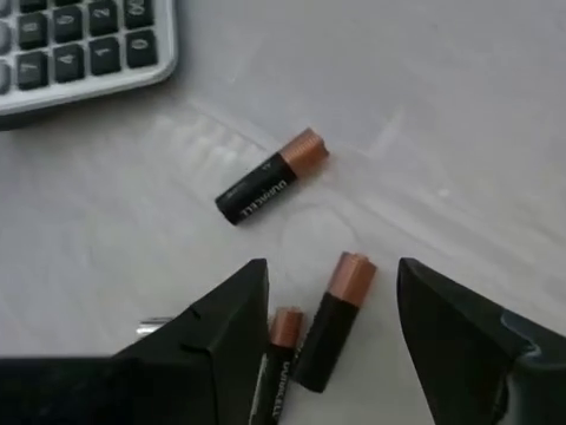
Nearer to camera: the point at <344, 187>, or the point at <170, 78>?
point at <344, 187>
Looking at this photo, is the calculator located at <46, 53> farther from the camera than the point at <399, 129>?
Yep
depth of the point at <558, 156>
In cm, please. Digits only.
14
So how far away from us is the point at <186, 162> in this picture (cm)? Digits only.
18
